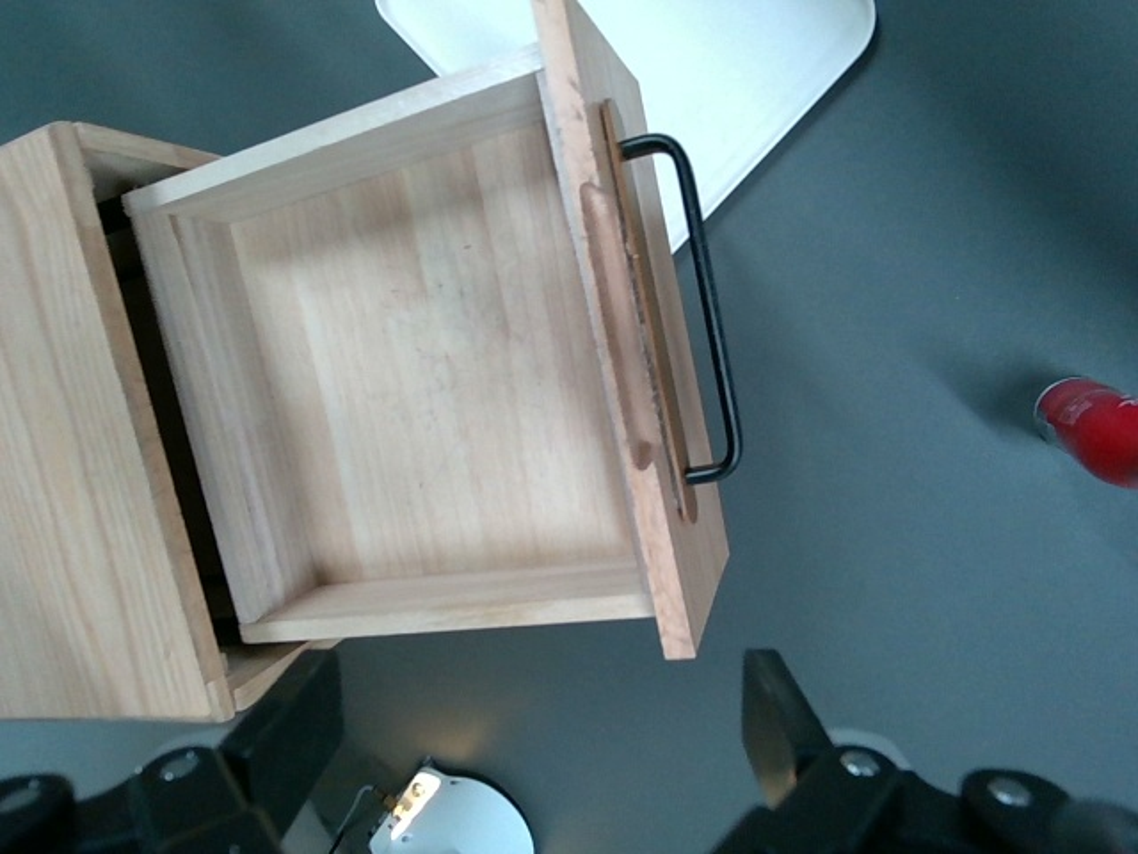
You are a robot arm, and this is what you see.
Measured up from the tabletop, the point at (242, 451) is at 24.9 cm.
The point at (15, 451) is 33.9 cm above the tabletop.
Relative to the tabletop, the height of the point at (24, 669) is 34.0 cm.
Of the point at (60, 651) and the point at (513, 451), the point at (60, 651) is higher.
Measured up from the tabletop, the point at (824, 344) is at 0.0 cm.
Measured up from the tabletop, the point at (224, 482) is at 26.9 cm.
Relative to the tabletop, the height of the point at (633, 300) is 27.7 cm.
